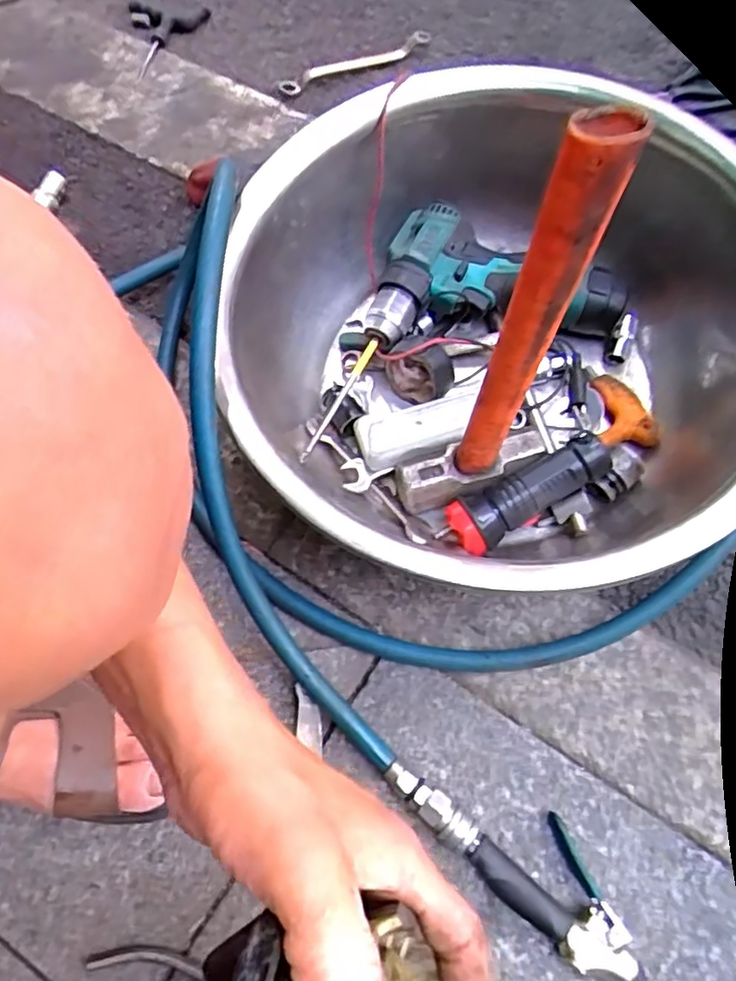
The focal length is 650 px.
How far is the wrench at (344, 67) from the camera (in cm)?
75.4
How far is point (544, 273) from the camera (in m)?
0.372
